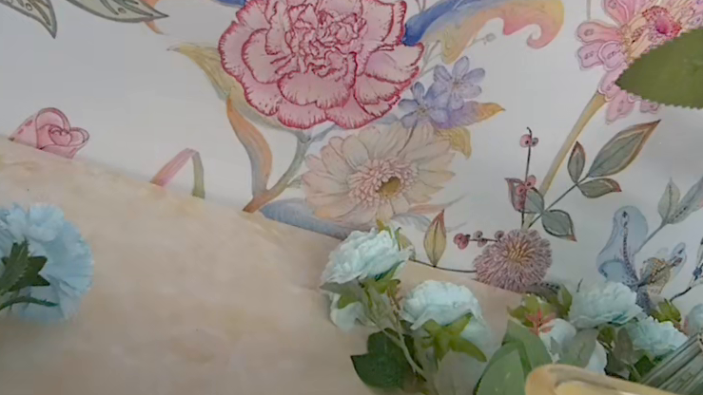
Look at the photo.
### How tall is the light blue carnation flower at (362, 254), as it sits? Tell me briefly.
I'd say 6.2 centimetres.

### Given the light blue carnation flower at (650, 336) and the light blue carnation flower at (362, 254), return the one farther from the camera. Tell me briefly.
My answer is the light blue carnation flower at (650, 336).

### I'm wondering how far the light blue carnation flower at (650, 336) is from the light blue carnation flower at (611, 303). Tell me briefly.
Somewhere around 5.6 centimetres.

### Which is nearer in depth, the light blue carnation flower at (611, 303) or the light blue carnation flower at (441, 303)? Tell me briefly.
That's the light blue carnation flower at (441, 303).

